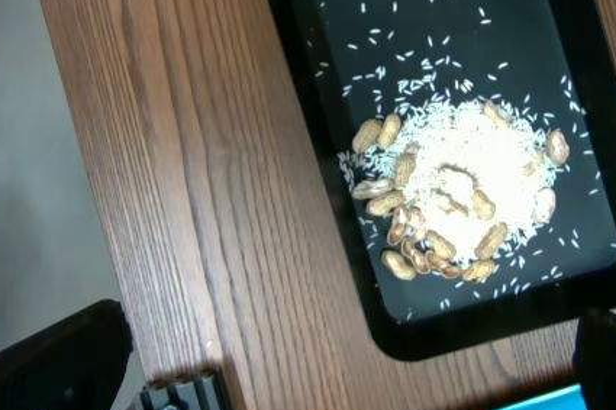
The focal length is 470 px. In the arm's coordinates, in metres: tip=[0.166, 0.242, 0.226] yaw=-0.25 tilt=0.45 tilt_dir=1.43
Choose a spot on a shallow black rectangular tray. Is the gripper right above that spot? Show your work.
Shallow black rectangular tray: pixel (473, 323)
Going straight down, the gripper lands at: (368, 206)
Error right in the picture ≈ 0.072 m
Error up in the picture ≈ -0.080 m
Picture right, in the arm's axes = (cos(yaw), sin(yaw)) = (cos(-0.25), sin(-0.25)) = (0.969, -0.247)
Picture up, in the arm's axes = (-sin(yaw), cos(yaw)) = (0.247, 0.969)
Move = error right × picture right + error up × picture up = 0.072 × (0.969, -0.247) + (-0.080) × (0.247, 0.969) = (0.050, -0.095) m
New position = tip + move = (0.166, 0.242) + (0.050, -0.095) = (0.216, 0.147) m
Distance to move = √(0.050² + (-0.095)²) = 0.107 m
Lined up (within 0.02 m)? 0.107 ≥ 0.02, so no
